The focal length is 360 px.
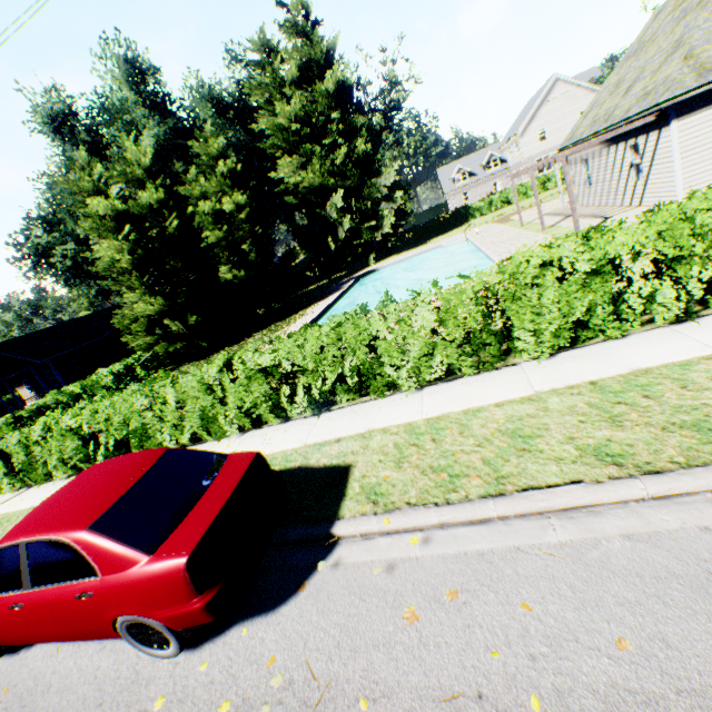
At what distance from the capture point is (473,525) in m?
3.76

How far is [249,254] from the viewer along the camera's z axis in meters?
30.6

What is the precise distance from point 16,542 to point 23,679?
1769 millimetres

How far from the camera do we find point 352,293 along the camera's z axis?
29047 millimetres

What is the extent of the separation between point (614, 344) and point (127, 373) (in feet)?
74.0

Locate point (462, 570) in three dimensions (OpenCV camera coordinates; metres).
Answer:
(1.00, 2.02, 3.36)

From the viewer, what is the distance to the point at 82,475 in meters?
4.70

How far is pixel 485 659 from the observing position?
8.70 feet

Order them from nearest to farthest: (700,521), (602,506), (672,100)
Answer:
(700,521)
(602,506)
(672,100)

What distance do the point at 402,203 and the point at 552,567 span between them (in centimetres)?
3680

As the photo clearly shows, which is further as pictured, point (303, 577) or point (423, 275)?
point (423, 275)

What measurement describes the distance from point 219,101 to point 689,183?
5740 centimetres

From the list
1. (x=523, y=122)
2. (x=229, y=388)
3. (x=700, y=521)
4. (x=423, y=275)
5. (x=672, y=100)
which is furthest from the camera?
(x=523, y=122)

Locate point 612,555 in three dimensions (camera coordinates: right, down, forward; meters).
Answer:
(2.15, 1.67, 2.98)

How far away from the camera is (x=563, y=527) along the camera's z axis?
3367 mm

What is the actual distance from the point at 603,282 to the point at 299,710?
21.4ft

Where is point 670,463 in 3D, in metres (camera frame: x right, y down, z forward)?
(3.03, 1.03, 3.43)

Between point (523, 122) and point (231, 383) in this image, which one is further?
point (523, 122)

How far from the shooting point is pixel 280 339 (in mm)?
8078

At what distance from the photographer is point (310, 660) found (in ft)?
10.2

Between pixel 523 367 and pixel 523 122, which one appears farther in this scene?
pixel 523 122

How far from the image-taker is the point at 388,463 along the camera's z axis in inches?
201

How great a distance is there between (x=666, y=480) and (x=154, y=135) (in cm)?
4083
